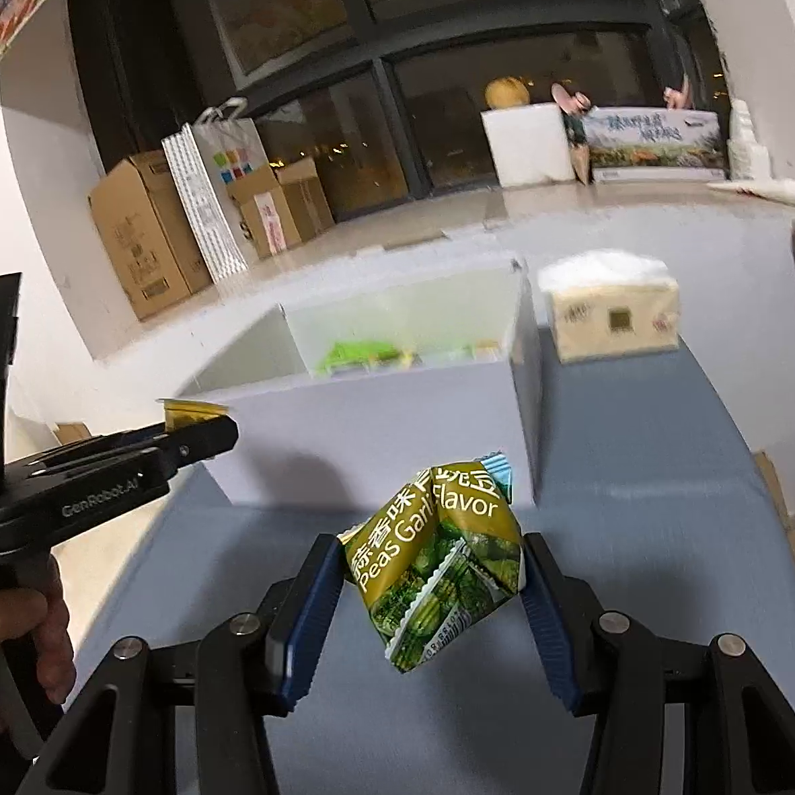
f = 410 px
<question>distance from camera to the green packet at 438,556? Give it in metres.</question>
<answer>Looks like 0.106 metres.</answer>
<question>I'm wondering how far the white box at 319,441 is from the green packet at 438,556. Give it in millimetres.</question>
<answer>About 190 millimetres, straight-line.</answer>
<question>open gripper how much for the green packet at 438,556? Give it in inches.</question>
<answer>Looks like 1.8 inches.</answer>
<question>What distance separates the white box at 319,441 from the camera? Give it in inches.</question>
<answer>Close to 10.9 inches.</answer>
